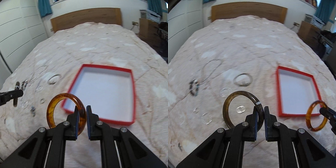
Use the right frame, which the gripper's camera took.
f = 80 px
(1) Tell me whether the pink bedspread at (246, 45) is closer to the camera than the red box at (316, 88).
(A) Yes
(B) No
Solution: (B) No
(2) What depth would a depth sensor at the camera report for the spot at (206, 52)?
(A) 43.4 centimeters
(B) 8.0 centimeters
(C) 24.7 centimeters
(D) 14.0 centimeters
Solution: (A) 43.4 centimeters
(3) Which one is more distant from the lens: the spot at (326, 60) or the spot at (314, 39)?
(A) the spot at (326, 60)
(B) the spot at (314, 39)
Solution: (B) the spot at (314, 39)
